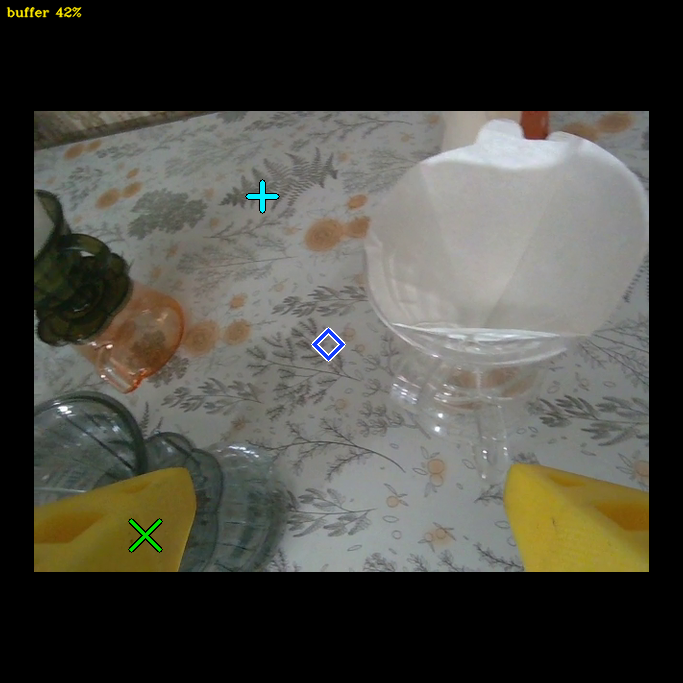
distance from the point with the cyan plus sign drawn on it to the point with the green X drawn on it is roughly forty-six centimetres
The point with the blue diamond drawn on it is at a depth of thirty-six centimetres.
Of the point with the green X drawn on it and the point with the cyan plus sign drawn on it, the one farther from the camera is the point with the cyan plus sign drawn on it.
